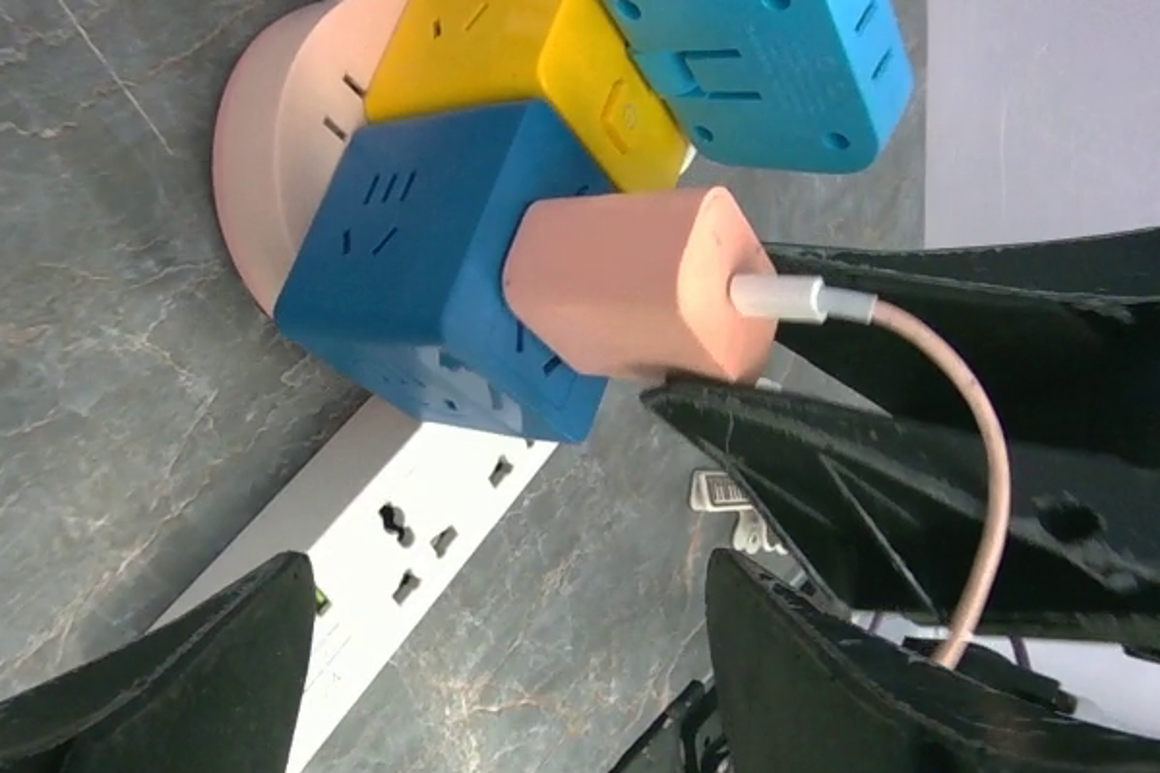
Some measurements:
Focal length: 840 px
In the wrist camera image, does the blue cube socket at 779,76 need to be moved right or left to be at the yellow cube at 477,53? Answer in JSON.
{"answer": "left"}

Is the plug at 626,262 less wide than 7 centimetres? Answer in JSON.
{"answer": true}

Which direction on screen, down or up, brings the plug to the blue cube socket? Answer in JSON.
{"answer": "up"}

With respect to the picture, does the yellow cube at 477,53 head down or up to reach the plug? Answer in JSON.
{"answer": "down"}

